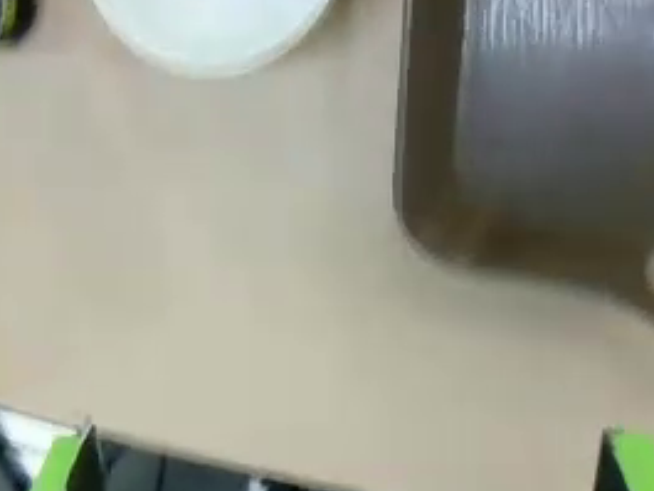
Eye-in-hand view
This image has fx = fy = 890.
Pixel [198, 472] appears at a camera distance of 60.5 cm.
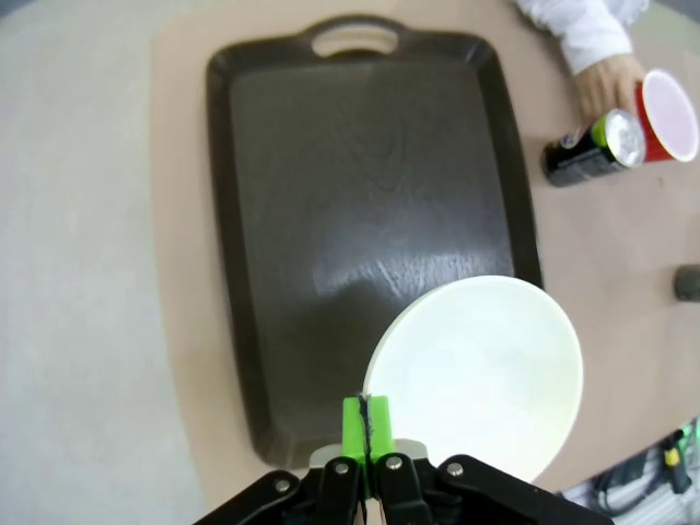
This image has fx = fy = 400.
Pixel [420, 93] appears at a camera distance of 35.9 cm.
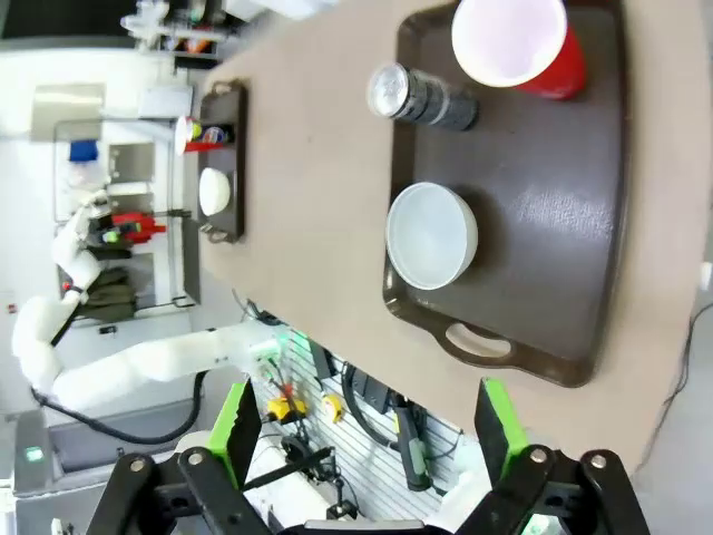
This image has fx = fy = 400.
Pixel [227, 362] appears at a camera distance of 107.5 cm.
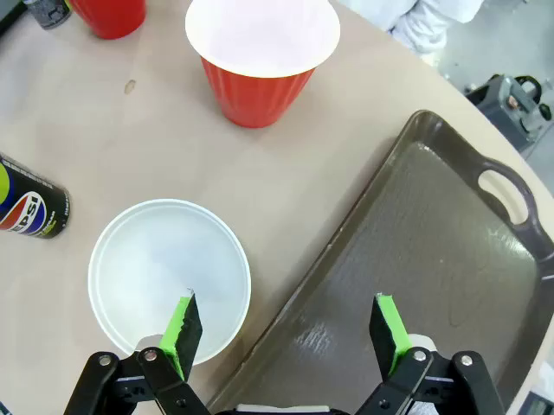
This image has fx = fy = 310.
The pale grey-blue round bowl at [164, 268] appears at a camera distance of 24.0 cm.
